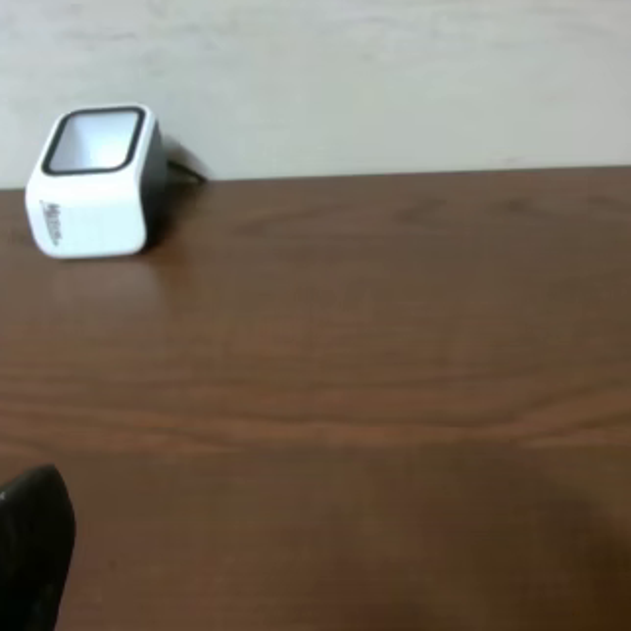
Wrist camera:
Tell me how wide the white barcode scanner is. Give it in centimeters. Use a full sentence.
A gripper closing on the white barcode scanner needs an opening of about 10.1 cm.
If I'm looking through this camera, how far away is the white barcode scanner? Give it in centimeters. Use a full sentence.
From the viewpoint of this photo, the white barcode scanner is 47.3 cm away.
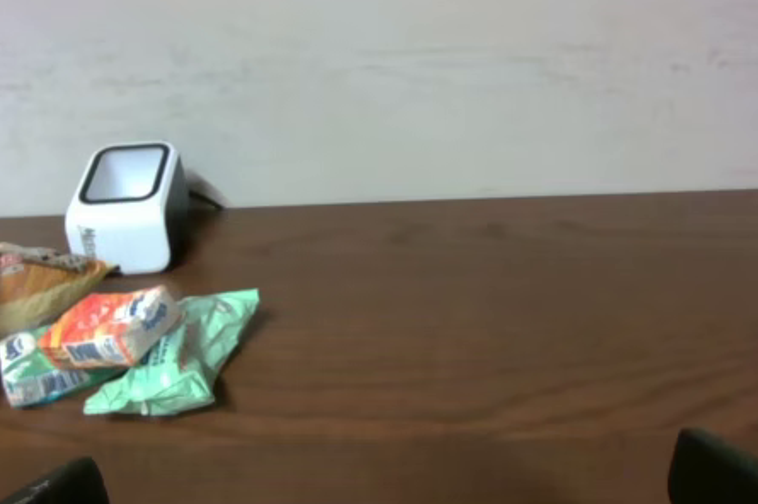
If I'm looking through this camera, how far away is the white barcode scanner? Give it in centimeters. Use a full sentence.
From the viewpoint of this photo, the white barcode scanner is 46.9 cm away.
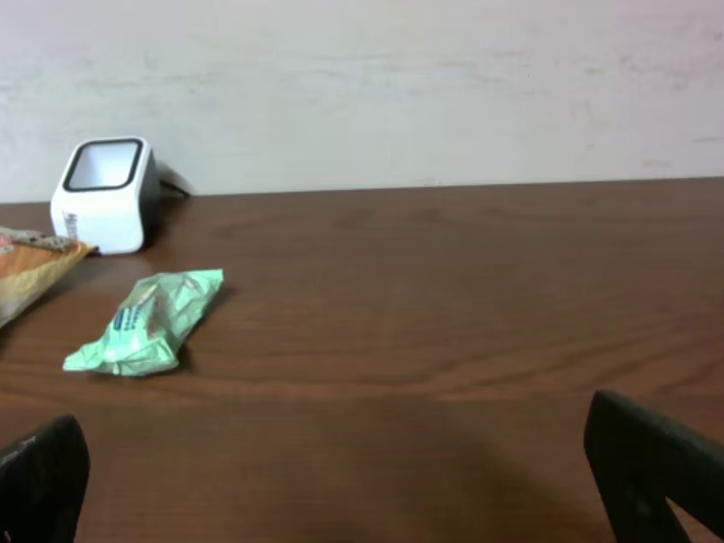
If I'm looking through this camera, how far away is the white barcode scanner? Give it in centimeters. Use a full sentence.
From the viewpoint of this photo, the white barcode scanner is 47.0 cm away.
